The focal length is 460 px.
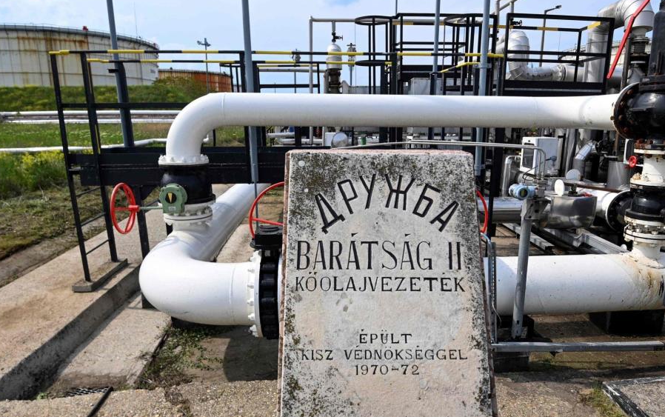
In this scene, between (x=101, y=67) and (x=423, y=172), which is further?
(x=101, y=67)

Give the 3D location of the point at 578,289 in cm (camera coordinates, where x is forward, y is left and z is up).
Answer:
(343, -191, -63)

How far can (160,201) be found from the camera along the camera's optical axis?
13.5 ft

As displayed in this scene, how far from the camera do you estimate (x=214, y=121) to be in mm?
3961

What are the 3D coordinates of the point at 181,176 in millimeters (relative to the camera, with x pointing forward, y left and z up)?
(4040, 1267, 271)

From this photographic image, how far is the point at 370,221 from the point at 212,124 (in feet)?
8.13

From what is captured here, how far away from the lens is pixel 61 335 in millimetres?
4291

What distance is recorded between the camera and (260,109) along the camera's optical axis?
3.92 metres

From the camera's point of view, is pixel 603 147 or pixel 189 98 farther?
pixel 189 98

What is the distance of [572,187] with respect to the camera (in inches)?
174

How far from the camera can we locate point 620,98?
3271 mm

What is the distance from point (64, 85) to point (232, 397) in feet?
136

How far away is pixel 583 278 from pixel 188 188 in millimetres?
3330

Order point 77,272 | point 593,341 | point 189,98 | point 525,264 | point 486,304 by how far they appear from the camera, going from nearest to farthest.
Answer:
point 486,304
point 525,264
point 593,341
point 77,272
point 189,98

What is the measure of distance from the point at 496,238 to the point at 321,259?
19.6ft

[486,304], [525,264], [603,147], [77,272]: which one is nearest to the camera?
[486,304]

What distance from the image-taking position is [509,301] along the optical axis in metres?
3.52

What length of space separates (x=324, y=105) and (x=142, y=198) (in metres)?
2.63

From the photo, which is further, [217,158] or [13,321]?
[217,158]

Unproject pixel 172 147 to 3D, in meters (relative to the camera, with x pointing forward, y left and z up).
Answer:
(4.00, 1.33, 0.52)

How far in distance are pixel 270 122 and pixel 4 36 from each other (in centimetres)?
5186

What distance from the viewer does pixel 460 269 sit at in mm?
1888

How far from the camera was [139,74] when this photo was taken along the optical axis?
45.3 meters
